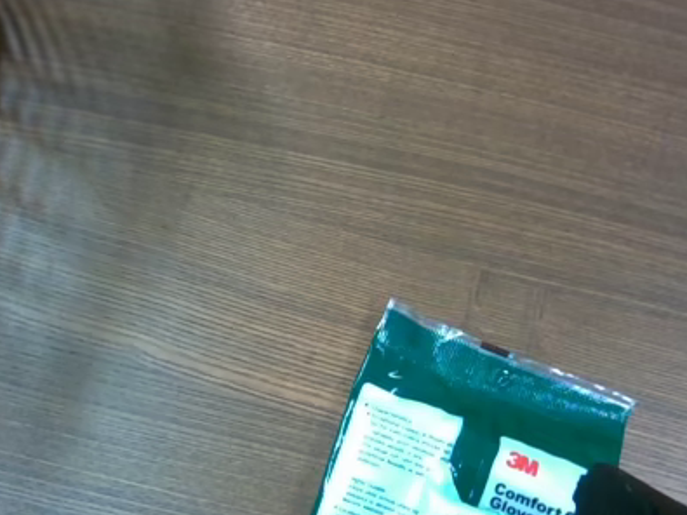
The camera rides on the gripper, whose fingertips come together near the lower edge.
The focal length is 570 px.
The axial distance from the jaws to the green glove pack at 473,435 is 5.8 inches.
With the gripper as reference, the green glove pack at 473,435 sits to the right.
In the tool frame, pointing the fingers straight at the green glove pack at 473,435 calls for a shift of 3.5 inches to the right and 4.2 inches down.
